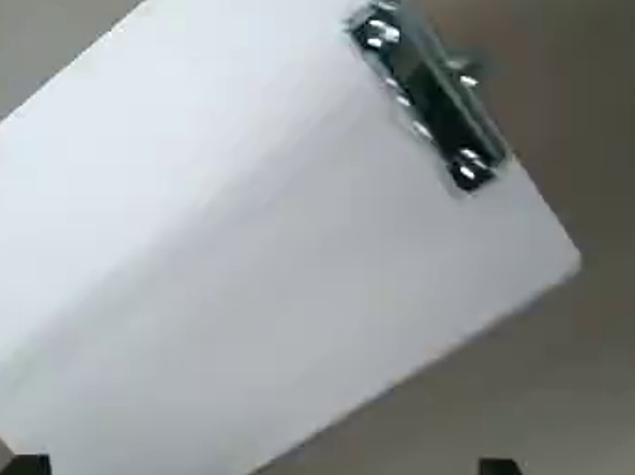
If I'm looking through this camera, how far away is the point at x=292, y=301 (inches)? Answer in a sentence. From where the picture was taken, the point at x=292, y=301 is about 14.4 in away.
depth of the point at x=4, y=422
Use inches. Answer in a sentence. Measured from the camera, the point at x=4, y=422 is 15.4 in away.
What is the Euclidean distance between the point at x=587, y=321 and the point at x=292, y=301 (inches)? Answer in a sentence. The point at x=587, y=321 and the point at x=292, y=301 sit about 5.9 in from each other.
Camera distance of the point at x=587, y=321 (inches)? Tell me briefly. The depth at the point at x=587, y=321 is 14.3 in.
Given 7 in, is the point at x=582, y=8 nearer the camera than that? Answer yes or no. no
